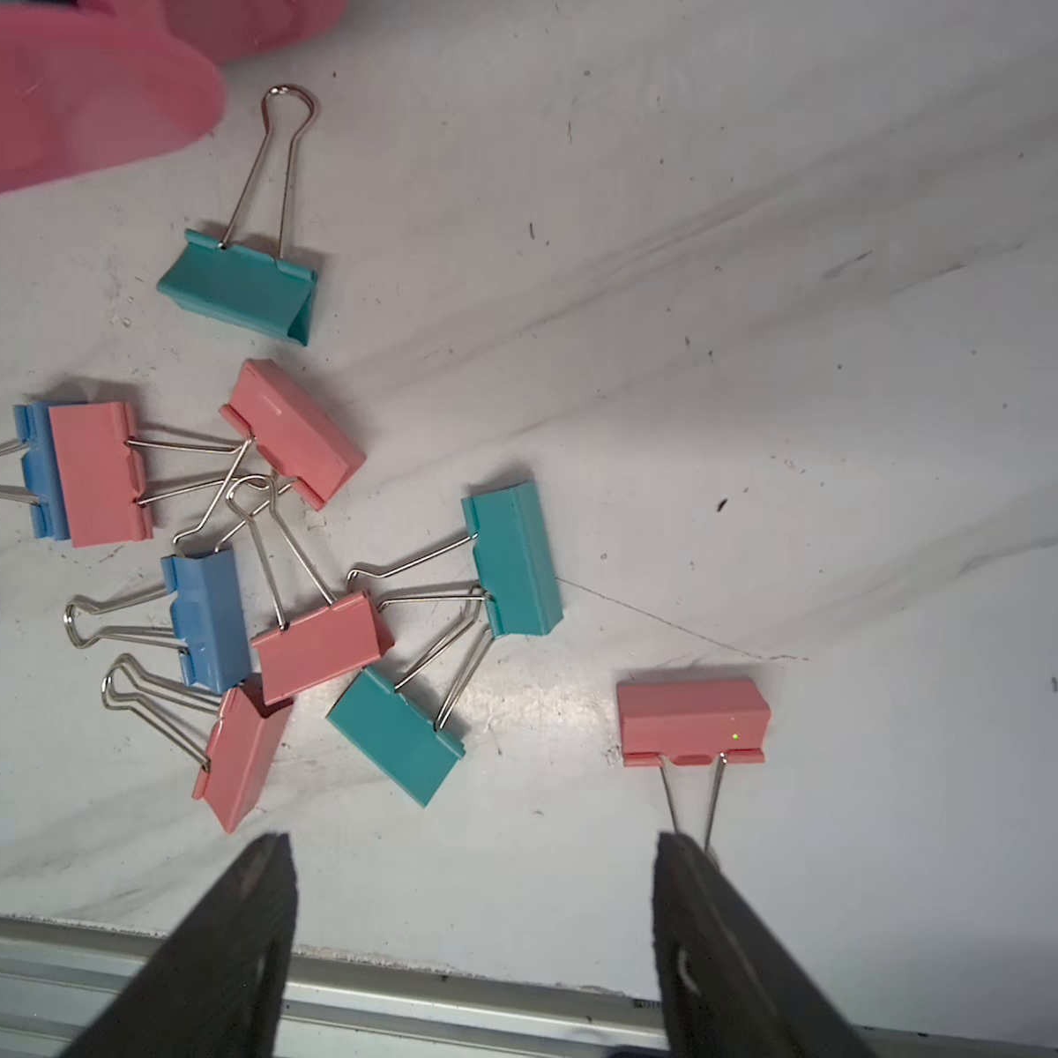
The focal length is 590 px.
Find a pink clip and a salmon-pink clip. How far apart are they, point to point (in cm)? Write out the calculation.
Pink clip: at (274, 413), depth ≈ 21.1 cm
Salmon-pink clip: at (315, 648), depth ≈ 22.2 cm
Difference in the image plane ≈ 8.1 cm
Depth difference = 22.2 − 21.1 = 1.1 cm
Straight-line distance = √(difference in the image plane² + depth difference²) = √(8.1² + 1.1²) = 8.2 cm
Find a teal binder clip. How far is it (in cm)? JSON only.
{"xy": [233, 284], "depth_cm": 20.9}
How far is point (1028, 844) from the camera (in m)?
0.214
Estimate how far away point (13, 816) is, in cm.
26.7
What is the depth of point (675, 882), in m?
0.086
